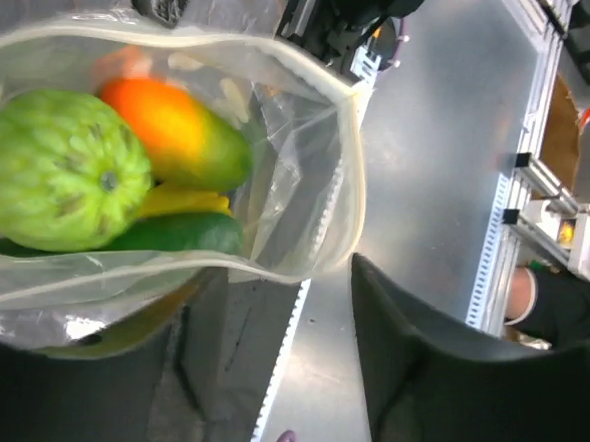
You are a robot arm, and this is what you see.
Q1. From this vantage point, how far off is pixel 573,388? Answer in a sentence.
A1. Pixel 573,388 has a depth from the camera of 3.5 cm.

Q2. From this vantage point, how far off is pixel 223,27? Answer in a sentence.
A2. Pixel 223,27 has a depth from the camera of 38.4 cm.

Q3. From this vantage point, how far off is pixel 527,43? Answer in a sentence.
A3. Pixel 527,43 has a depth from the camera of 74.2 cm.

